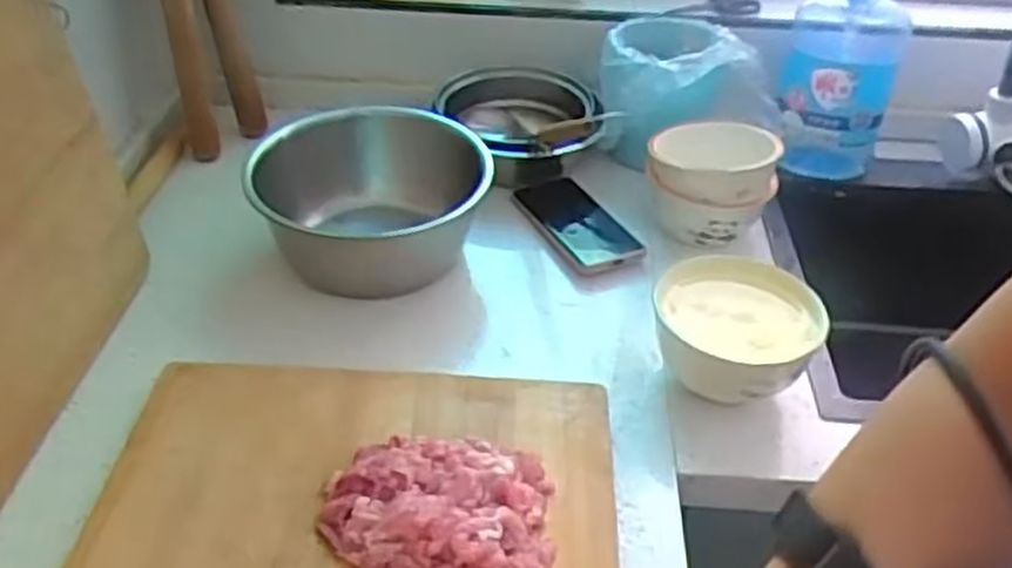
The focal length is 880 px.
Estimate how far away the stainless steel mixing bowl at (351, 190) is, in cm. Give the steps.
Opposite edges: (241, 185), (492, 185)
True size ≈ 23.7 cm
Size in pixels = 492 - 241 = 251 px
Distance from the camera = focal length × true size / size in pixels = 880 × 23.7 / 251 = 83.1 cm
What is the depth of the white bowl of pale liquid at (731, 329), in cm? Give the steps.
Opposite edges: (657, 329), (830, 329)
True size ≈ 14.5 cm
Size in pixels = 830 - 657 = 173 px
Distance from the camera = focal length × true size / size in pixels = 880 × 14.5 / 173 = 73.8 cm
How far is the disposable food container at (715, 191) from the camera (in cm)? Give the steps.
Opposite edges: (647, 150), (784, 150)
True size ≈ 14.0 cm
Size in pixels = 784 - 647 = 137 px
Distance from the camera = focal length × true size / size in pixels = 880 × 14.0 / 137 = 89.9 cm
